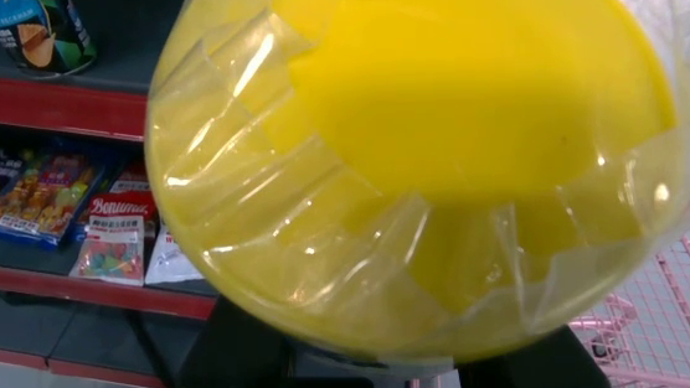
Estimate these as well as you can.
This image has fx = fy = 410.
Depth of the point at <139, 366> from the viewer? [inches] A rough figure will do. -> 39
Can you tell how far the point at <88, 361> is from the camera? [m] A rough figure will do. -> 0.97
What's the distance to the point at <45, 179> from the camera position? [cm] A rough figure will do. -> 75
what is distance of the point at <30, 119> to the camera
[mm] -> 360
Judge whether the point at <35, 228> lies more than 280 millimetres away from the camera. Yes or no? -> yes
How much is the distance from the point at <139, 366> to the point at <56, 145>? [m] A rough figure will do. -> 0.56
